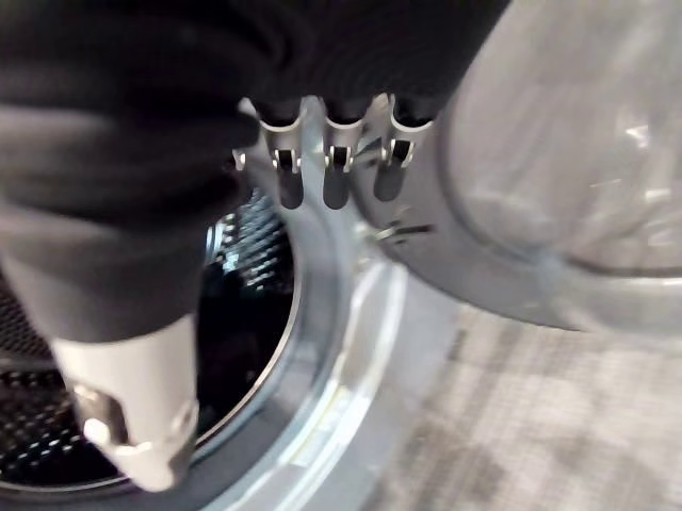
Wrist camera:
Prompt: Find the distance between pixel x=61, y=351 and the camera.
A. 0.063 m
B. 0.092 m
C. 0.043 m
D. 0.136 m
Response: A

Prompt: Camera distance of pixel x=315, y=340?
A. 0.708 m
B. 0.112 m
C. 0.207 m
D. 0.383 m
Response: D

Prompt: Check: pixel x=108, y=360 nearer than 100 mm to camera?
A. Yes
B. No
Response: A

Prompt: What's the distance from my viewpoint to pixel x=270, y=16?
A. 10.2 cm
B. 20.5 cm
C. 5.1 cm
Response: C

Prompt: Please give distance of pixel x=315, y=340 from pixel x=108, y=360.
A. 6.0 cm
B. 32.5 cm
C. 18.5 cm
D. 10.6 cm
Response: B

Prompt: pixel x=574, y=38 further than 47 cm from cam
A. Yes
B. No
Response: B

